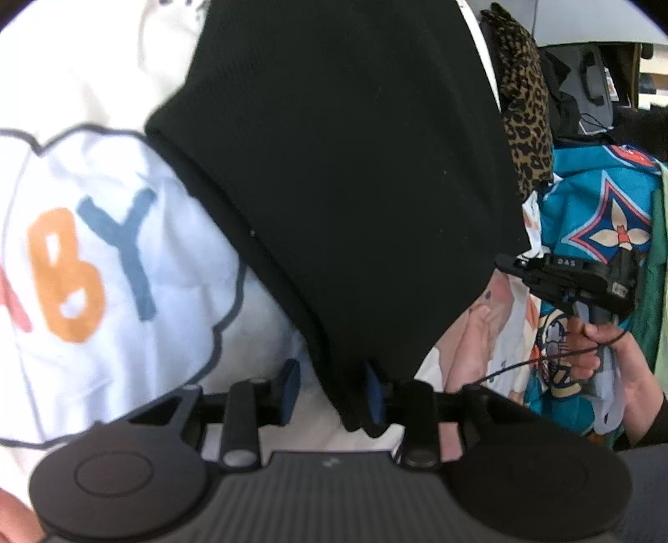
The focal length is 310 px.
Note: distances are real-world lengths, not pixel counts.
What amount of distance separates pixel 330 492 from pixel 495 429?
0.043 metres

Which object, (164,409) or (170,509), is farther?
(164,409)

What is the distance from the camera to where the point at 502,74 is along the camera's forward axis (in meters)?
0.243

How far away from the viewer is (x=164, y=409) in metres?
0.075

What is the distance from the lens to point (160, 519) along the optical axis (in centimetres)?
3.4

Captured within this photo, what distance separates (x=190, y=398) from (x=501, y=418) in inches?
3.58

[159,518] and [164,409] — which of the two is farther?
[164,409]

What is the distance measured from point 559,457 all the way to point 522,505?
1.9 centimetres

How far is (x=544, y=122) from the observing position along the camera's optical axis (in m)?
0.237

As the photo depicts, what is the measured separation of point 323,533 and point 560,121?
48.6 centimetres

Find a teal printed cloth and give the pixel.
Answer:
(593, 217)

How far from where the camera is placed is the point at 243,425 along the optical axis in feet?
0.229

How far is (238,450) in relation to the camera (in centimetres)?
5.9

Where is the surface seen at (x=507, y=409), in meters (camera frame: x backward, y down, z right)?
(-0.076, 0.035, 0.052)

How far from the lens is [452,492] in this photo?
4.4cm

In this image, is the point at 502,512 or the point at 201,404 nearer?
the point at 502,512

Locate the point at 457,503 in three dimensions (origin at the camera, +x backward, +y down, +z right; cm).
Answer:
(-4.0, 3.6, 2.1)

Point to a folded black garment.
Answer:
(342, 167)

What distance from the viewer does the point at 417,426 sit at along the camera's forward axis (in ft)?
0.226
